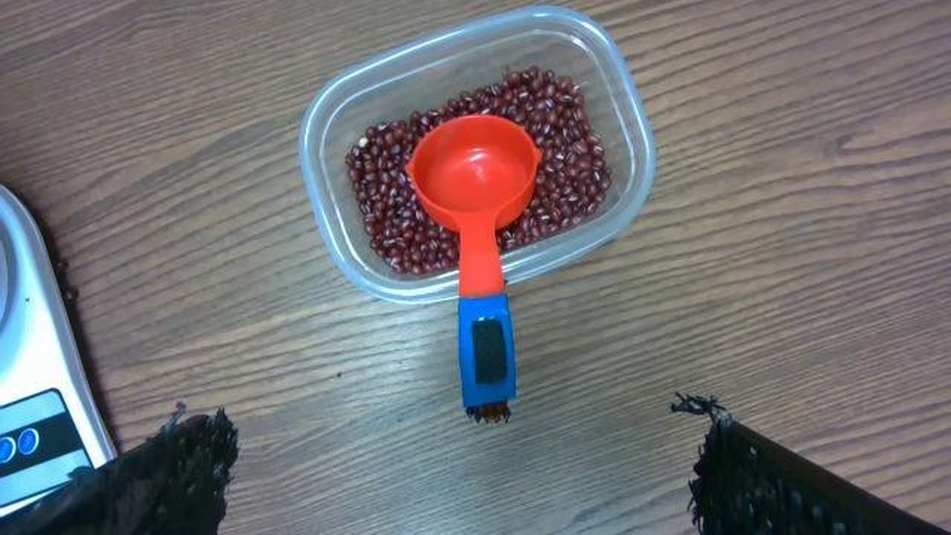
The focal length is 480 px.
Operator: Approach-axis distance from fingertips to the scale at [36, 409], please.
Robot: ~14 centimetres
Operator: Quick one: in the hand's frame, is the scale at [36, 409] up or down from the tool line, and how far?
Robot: down by 12 centimetres
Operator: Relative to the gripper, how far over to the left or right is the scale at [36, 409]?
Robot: left by 25 centimetres
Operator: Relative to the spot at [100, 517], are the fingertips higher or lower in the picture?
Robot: higher
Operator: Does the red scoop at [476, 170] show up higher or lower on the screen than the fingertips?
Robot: higher
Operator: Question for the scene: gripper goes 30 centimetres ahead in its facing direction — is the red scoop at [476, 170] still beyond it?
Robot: no
